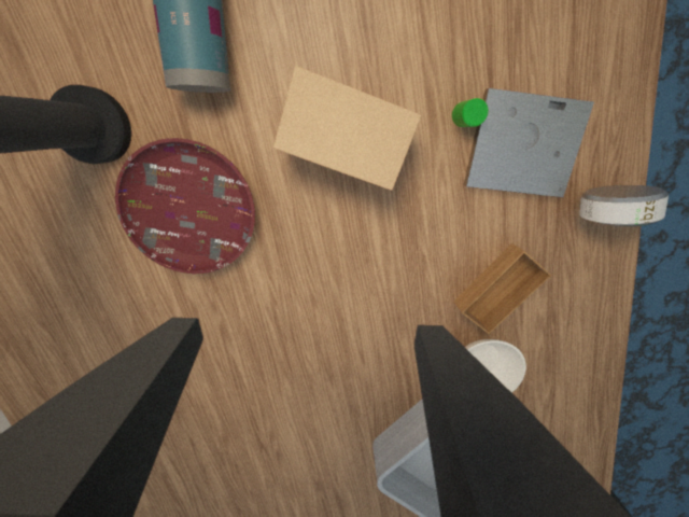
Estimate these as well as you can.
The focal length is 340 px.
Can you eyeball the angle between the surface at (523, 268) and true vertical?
approximately 89 degrees
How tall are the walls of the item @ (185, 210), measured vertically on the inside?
approximately 2 centimeters
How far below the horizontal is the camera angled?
approximately 70 degrees
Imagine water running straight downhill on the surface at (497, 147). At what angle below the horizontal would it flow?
approximately 0 degrees
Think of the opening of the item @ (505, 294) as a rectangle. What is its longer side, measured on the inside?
approximately 11 centimeters
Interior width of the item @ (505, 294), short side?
approximately 5 centimeters
